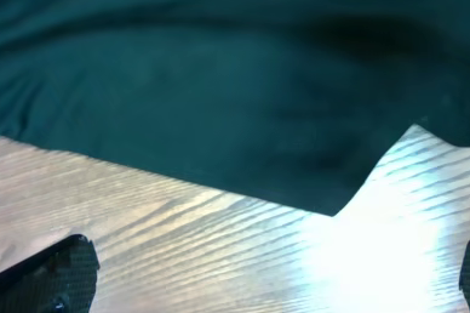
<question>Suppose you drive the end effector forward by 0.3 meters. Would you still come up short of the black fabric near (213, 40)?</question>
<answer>No.</answer>
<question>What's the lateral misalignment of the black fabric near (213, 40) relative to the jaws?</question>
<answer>0.045 meters left.</answer>
